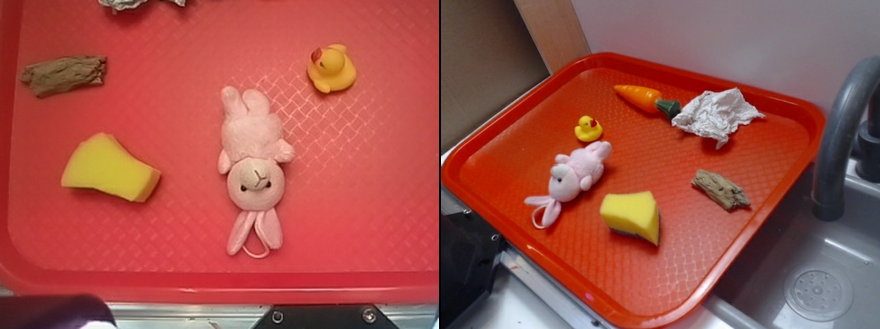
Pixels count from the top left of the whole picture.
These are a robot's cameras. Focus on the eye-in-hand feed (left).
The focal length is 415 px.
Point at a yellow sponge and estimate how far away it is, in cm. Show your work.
Pixel: (110, 169)
Edges: (70, 157), (161, 177)
Size in pixels = √((161 − 70)² + (177 − 157)²) = 93 px
Real size ≈ 5.9 cm
Depth = focal length × real size / size in pixels = 415 × 5.9 / 93 = 26.3 cm
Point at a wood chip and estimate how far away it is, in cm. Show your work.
Pixel: (65, 76)
Edges: (61, 58), (68, 91)
Size in pixels = √((68 − 61)² + (91 − 58)²) = 34 px
Real size ≈ 2.4 cm
Depth = focal length × real size / size in pixels = 415 × 2.4 / 34 = 29.3 cm
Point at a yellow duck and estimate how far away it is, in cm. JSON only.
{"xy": [330, 69], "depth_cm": 27.5}
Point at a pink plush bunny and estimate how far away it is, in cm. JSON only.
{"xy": [252, 169], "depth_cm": 25.5}
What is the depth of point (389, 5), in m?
0.30
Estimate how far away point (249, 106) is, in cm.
26.4
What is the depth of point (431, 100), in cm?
29.2
